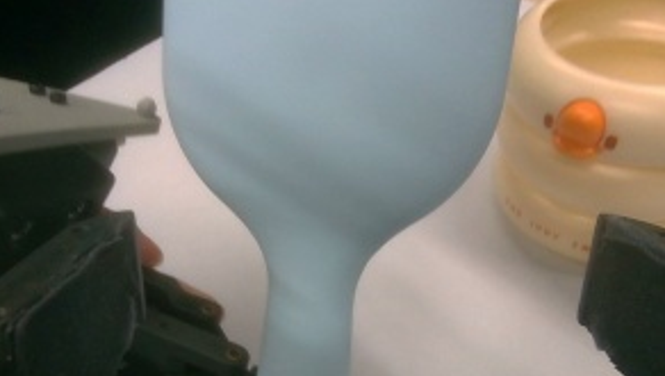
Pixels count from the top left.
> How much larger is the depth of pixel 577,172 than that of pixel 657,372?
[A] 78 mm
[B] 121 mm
[B]
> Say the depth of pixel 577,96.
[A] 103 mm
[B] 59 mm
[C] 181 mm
[C]
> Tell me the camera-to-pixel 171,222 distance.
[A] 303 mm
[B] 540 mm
[A]
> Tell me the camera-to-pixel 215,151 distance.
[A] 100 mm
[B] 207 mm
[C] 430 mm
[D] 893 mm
[A]
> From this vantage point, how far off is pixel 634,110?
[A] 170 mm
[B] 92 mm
[A]
